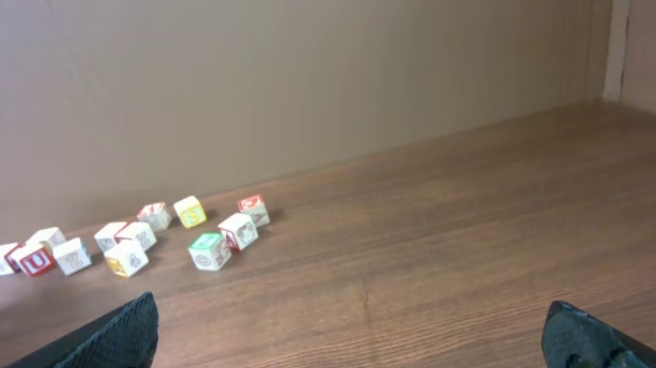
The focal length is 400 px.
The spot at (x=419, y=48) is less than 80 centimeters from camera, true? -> Yep.
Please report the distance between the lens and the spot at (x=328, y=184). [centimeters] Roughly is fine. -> About 57 centimeters from the camera.
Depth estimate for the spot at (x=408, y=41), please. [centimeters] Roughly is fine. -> Roughly 56 centimeters from the viewpoint.
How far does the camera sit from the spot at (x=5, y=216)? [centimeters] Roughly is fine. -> Somewhere near 62 centimeters.
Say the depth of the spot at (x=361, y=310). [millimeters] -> Close to 346 millimeters.
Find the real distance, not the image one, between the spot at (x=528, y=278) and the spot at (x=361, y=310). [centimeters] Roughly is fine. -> ~14 centimeters
